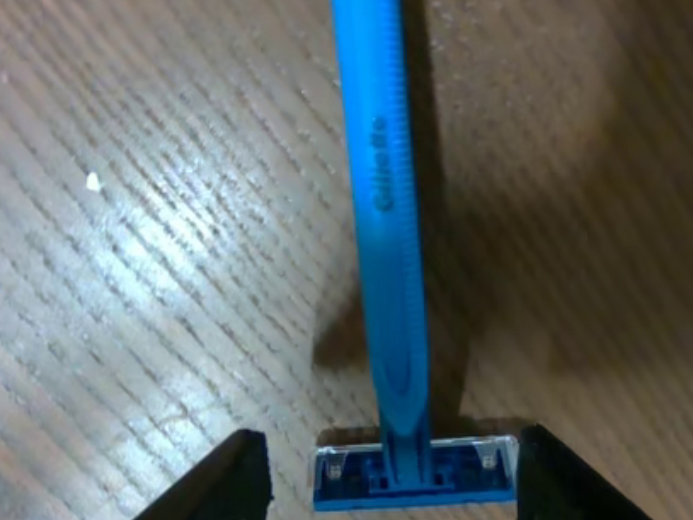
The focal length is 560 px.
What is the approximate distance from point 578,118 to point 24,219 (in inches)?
4.19

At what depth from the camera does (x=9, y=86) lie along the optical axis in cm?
10.4

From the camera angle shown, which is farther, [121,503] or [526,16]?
[121,503]

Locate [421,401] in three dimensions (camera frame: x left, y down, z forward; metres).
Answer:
(-0.013, 0.025, 0.096)

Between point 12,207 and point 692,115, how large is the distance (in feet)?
0.420

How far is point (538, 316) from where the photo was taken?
10.7cm

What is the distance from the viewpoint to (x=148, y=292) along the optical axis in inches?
4.44

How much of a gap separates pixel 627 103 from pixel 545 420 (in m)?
0.064

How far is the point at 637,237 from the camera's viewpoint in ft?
0.331

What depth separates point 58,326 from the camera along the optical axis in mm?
117

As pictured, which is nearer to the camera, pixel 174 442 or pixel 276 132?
pixel 276 132

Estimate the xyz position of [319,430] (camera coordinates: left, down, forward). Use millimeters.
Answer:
(6, 36, 118)

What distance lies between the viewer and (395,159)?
0.087 meters

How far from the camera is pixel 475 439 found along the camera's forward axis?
112 millimetres

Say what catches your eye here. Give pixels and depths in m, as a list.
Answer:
- blue razor (382, 176): 0.088 m

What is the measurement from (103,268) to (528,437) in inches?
3.38

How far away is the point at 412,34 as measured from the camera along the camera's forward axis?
0.095 m
